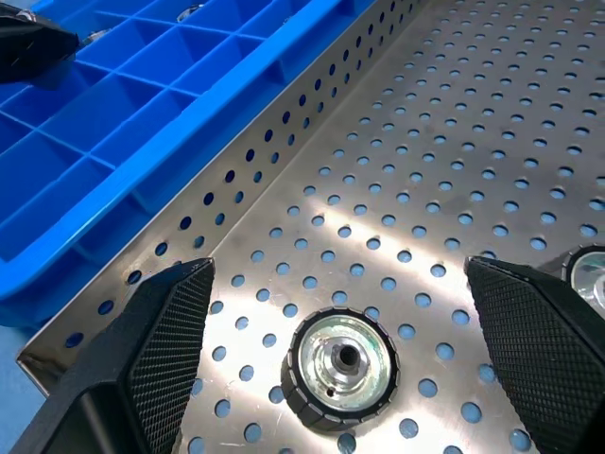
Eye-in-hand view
deeper object, the point at (17, 360) vs the point at (292, 83): the point at (292, 83)
Euclidean distance the point at (289, 257) to the point at (292, 83): 0.091 m
the point at (236, 353) vs the point at (158, 113) farther: the point at (158, 113)
estimated depth of the point at (428, 253): 0.176 m
the point at (48, 211) depth (from camera): 0.175 m
distance the point at (158, 113) to the point at (428, 253): 0.161 m
